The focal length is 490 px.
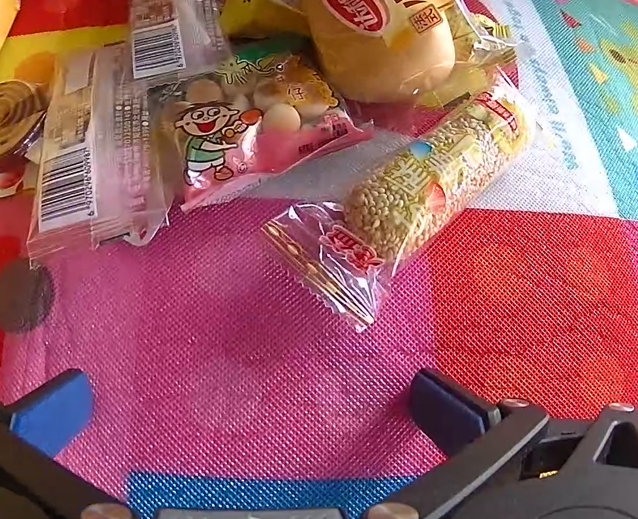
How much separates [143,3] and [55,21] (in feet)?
0.217

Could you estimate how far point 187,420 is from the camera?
0.142 metres

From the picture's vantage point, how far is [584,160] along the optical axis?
0.669 ft

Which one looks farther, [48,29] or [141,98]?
[48,29]

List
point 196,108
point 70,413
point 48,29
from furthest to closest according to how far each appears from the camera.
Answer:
point 48,29 → point 196,108 → point 70,413

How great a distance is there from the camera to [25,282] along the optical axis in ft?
0.494

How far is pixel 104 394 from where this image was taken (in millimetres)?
141

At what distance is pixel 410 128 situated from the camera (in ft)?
0.636

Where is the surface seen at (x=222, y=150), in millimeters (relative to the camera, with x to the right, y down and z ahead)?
(-32, -37, 158)

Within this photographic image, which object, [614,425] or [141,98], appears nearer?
[614,425]

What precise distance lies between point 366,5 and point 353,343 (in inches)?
4.68

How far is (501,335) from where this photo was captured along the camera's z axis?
16.5 centimetres

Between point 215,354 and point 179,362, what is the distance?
1.2 centimetres

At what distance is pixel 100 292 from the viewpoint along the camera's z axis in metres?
0.154

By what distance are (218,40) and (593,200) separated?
17.7cm

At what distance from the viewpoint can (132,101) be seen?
0.165 m

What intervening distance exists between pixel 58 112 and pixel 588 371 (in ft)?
0.748

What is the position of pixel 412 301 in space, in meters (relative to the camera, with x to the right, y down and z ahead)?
(0.033, 0.014, 0.166)

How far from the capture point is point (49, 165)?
0.491 ft

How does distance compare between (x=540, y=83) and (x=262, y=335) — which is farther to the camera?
(x=540, y=83)

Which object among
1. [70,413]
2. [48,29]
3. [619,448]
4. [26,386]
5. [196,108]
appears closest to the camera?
[619,448]

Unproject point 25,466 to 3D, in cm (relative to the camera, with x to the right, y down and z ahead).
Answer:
(-4.5, 3.3, 6.0)

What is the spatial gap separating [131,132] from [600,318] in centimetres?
19.5
